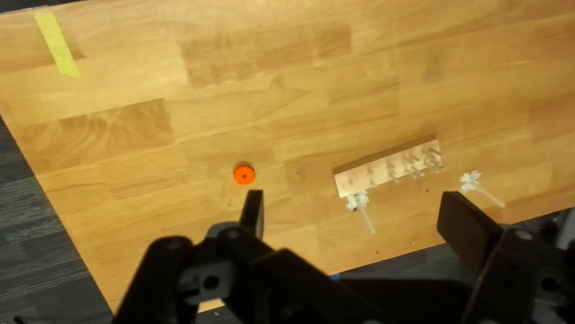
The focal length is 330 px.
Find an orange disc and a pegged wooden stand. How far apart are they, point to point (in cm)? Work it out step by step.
Orange disc: at (244, 174), depth ≈ 58.3 cm
Pegged wooden stand: at (381, 170), depth ≈ 63.5 cm
Difference in the image plane ≈ 25.8 cm
Depth difference = 63.5 - 58.3 = 5.2 cm
Total distance = √(difference in the image plane² + depth difference²) = √(25.8² + 5.2²) = 26.3 cm
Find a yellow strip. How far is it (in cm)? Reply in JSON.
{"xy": [57, 45], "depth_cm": 46.4}
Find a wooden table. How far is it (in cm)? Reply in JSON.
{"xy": [292, 99], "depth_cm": 55.9}
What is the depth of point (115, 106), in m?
0.509
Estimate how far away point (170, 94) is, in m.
0.518
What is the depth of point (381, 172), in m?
0.637
